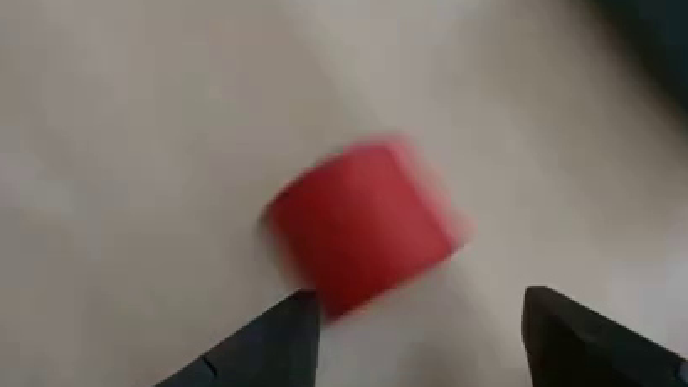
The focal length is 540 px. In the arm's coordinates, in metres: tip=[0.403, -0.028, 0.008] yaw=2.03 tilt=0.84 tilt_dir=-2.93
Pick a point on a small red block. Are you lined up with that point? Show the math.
Small red block: at (362, 226)
Going straight down, the gripper lands at: (398, 329)
Offset right in the image ≈ -0.013 m
Offset up in the image ≈ 0.016 m
Image right, in the arm's axes = (cos(yaw), sin(yaw)) = (cos(2.03), sin(2.03)) = (-0.443, 0.896)
Image up, in the arm's axes = (-sin(yaw), cos(yaw)) = (-0.896, -0.443)
Move = offset right × image right + offset up × image up = -0.013 × (-0.443, 0.896) + 0.016 × (-0.896, -0.443) = (-0.009, -0.019) m
Target = tip + move = (0.403, -0.028) + (-0.009, -0.019) = (0.394, -0.047) m
Distance to move = √((-0.009)² + (-0.019)²) = 0.021 m
Lined up (within 0.02 m)? 0.021 ≥ 0.02, so no
